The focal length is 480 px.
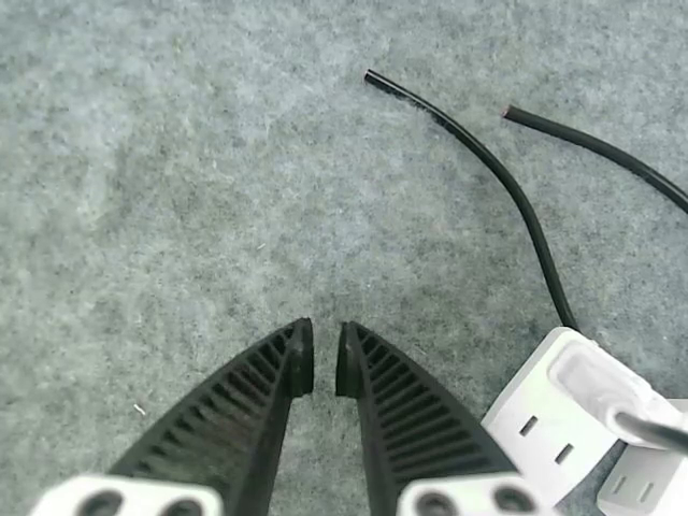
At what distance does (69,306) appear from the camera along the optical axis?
0.482 feet

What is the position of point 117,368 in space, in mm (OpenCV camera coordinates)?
(-71, 33, 146)

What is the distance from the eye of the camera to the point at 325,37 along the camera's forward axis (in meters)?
0.18

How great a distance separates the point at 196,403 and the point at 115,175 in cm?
9.6

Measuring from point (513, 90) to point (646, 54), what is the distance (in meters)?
0.07

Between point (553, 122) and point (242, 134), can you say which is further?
point (553, 122)

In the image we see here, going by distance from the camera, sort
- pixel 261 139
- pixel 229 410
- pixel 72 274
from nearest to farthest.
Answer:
pixel 229 410
pixel 72 274
pixel 261 139

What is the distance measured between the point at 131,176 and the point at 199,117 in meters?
0.03

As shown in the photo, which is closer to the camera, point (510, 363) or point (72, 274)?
point (72, 274)

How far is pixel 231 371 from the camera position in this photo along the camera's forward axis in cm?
10.5

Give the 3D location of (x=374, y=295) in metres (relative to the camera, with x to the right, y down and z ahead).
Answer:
(0.007, 0.013, 0.166)

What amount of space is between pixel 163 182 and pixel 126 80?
38mm

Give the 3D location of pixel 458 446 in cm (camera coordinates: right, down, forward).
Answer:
(1.9, 3.4, 8.8)

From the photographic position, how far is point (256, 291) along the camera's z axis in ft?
0.52

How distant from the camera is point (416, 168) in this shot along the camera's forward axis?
17.8 centimetres

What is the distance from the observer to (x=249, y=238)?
0.16 meters

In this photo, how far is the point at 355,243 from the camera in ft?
0.55

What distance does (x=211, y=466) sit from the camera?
0.264 feet

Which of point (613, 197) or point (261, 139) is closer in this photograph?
point (261, 139)

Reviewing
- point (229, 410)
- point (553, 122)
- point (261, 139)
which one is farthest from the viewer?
point (553, 122)

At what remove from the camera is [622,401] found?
141 mm

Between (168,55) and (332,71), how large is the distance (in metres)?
0.06

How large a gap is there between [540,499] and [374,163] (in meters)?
0.12
